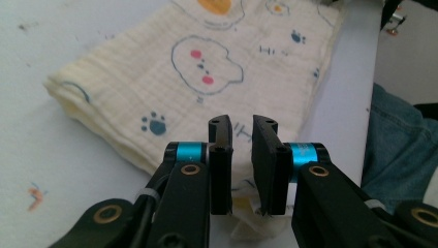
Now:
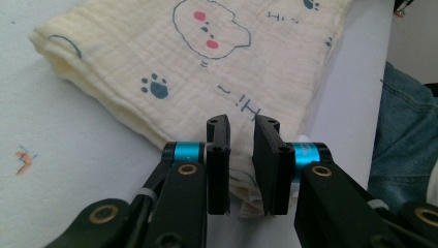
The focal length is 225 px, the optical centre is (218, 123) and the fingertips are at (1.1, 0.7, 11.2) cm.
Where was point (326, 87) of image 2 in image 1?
[315, 118]
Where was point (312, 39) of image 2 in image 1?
[300, 71]
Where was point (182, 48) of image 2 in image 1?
[180, 85]
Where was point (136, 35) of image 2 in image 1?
[138, 77]
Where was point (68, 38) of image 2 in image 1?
[78, 84]
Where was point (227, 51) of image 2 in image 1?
[222, 86]
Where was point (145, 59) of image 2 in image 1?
[145, 99]
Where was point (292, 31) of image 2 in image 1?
[282, 63]
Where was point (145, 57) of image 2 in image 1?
[145, 97]
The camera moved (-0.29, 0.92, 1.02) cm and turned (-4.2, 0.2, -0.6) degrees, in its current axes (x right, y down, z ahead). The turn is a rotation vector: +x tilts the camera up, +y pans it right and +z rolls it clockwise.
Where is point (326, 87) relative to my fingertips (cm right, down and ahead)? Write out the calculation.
Match in image 1: (315, 118)
Lens distortion: small
Corrected for the turn = (315, 118) rotated by (4.2, -0.2, 0.6) degrees = (315, 102)
Parallax in y = 102 - 87 = 15 px
Pixels from centre = 102 - 123 = -21 px
Depth = (focal length × move down - pixels from centre × move ahead) / parallax = (225 × 0.92 - (-21) × 1.02) / 15 = (207 - (-21.42)) / 15 = 228.42 / 15 = 15.2 cm
Right of the camera = (x - centre x) × depth / focal length = (326 - 218) × 15.2 / 225 = 7.3 cm
Down from the camera = (y - centre y) × depth / focal length = (87 - 123) × 15.2 / 225 = -2.4 cm
From the fingertips = (right, down, depth) - fingertips = (7.3, -2.4, 15.2) - (1.1, 0.7, 11.2) = (6.2, -3.1, 4.0) cm
Would the fingertips close on that exact spot? no
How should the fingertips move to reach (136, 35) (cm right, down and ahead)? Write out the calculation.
Match in image 1: (138, 77)
Lens distortion: small
Corrected for the turn = (138, 77) rotated by (4.2, -0.2, 0.6) degrees = (136, 59)
Parallax in y = 59 - 35 = 24 px
Pixels from centre = 59 - 123 = -64 px
Depth = (focal length × move down - pixels from centre × move ahead) / parallax = (225 × 0.92 - (-64) × 1.02) / 24 = (207 - (-65.28)) / 24 = 272.28 / 24 = 11.3 cm
Right of the camera = (x - centre x) × depth / focal length = (136 - 218) × 11.3 / 225 = -4.1 cm
Down from the camera = (y - centre y) × depth / focal length = (35 - 123) × 11.3 / 225 = -4.4 cm
From the fingertips = (right, down, depth) - fingertips = (-4.1, -4.4, 11.3) - (1.1, 0.7, 11.2) = (-5.2, -5.1, 0.1) cm
Would the fingertips close on that exact spot? no
